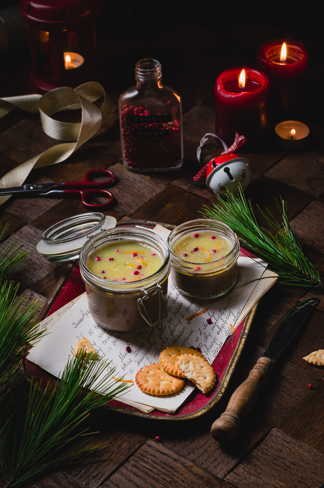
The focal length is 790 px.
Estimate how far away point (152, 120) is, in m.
0.96
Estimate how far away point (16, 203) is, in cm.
98.4
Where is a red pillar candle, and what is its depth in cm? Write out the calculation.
Position in the image: (241, 105)
Opposite edges: (242, 67), (243, 148)
Apparent size = sqrt((243 - 242)^2 + (148 - 67)^2) = 81 px
Actual size: about 10.5 cm
Distance = focal length * actual size / apparent size = 790 * 10.5 / 81 = 102.4 cm
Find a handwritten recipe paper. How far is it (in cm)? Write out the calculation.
Position in the image: (150, 337)
Opposite edges: (30, 360), (265, 280)
Apparent size = sqrt((265 - 30)^2 + (360 - 280)^2) = 248 px
Actual size: about 24.5 cm
Distance = focal length * actual size / apparent size = 790 * 24.5 / 248 = 78.0 cm
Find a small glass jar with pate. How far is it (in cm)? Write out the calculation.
Position in the image: (127, 293)
Opposite edges: (123, 226), (130, 332)
Apparent size = sqrt((130 - 123)^2 + (332 - 226)^2) = 106 px
Actual size: about 10.2 cm
Distance = focal length * actual size / apparent size = 790 * 10.2 / 106 = 76.0 cm
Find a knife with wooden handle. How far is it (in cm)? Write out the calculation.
Position in the image: (260, 372)
Opposite edges: (216, 440), (310, 298)
Apparent size = sqrt((310 - 216)^2 + (440 - 298)^2) = 170 px
Actual size: about 15.6 cm
Distance = focal length * actual size / apparent size = 790 * 15.6 / 170 = 72.5 cm
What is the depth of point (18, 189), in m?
0.98
